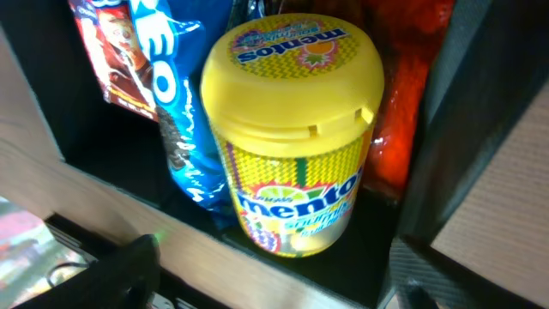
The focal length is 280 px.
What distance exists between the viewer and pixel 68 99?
0.151 metres

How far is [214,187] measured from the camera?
131 millimetres

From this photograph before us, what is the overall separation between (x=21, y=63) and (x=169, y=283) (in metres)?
0.372

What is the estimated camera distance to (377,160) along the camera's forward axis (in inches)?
4.96

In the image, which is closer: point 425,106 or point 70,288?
point 70,288

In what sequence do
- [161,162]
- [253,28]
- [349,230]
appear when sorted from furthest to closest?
[161,162] > [349,230] > [253,28]

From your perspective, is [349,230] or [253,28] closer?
[253,28]

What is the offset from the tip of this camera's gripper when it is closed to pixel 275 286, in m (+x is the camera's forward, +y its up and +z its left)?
(0.202, -0.107, -0.004)

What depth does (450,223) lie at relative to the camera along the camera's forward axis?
16.7 cm

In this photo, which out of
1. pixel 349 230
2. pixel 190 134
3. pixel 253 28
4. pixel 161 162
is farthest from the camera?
pixel 161 162

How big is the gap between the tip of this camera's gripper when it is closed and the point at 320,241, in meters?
0.027

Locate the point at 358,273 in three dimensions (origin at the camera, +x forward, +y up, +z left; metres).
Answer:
(0.123, -0.053, -0.038)

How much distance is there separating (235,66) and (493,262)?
0.194m

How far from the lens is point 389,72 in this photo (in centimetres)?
10.7

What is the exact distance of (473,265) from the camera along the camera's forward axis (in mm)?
175

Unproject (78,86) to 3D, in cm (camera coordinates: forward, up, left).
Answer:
(15.3, 3.7, 10.7)

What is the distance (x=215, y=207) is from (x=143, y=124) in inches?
3.44

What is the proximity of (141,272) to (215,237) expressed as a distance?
0.177ft

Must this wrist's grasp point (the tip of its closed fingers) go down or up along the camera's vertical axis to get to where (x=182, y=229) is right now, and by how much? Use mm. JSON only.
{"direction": "down", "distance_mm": 53}

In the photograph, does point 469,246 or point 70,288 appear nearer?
point 70,288

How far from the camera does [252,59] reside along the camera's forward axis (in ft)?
0.252

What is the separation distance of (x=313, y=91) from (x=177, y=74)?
5.2cm

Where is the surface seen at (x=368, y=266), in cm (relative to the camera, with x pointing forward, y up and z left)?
(12.5, -5.1, -4.3)

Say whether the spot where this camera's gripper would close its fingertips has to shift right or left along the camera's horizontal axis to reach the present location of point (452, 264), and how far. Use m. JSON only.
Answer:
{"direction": "right", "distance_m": 0.047}

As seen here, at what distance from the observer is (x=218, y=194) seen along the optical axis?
0.134m

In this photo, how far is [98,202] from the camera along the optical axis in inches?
15.36

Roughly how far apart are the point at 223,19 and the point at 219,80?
32mm
